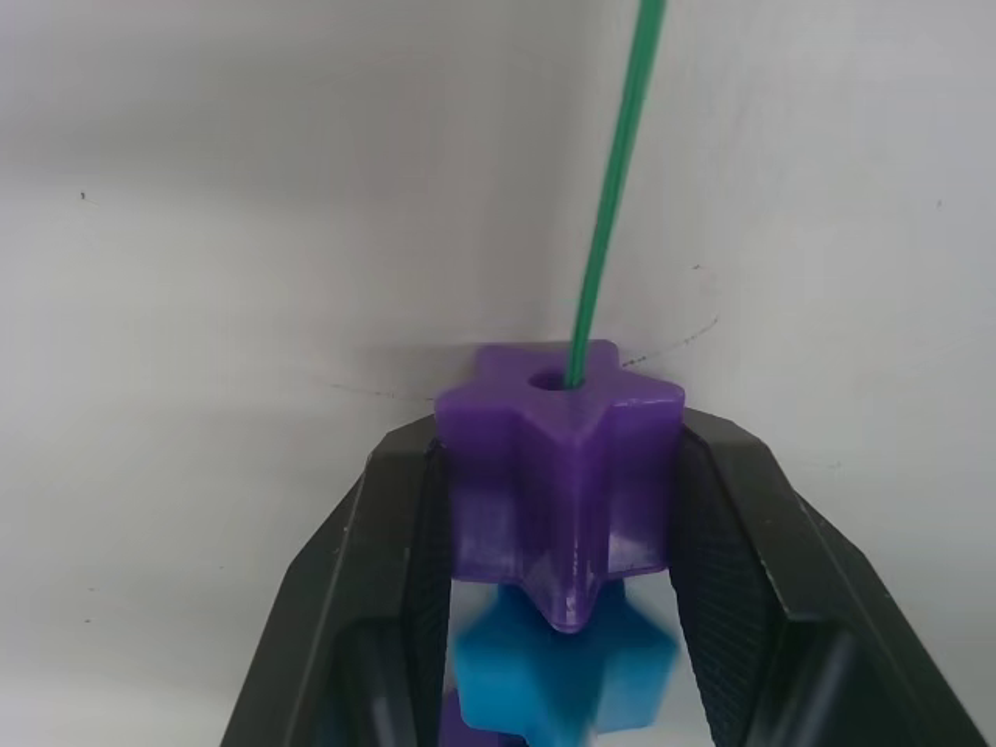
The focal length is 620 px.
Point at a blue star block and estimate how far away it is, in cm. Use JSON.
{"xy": [537, 683], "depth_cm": 9.0}
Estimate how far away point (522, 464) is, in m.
0.08
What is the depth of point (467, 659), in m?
0.10
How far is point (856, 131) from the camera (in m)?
0.08
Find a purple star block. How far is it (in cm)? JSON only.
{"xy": [557, 473], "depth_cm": 7.3}
